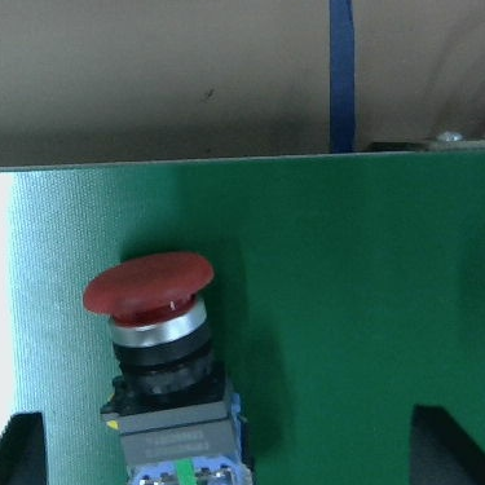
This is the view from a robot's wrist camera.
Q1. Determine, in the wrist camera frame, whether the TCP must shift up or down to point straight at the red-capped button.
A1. Up.

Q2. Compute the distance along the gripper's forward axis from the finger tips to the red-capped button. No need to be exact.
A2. 19 millimetres.

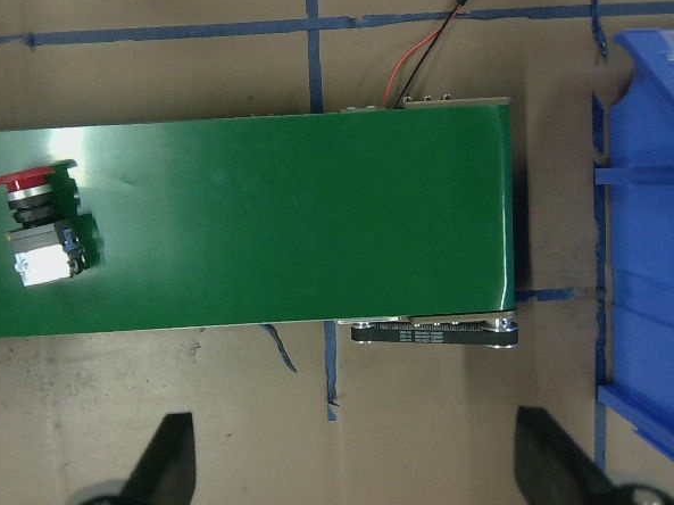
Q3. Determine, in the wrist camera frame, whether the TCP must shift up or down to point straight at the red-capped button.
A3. Up.

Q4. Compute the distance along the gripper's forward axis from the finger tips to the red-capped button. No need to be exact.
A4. 215 millimetres.

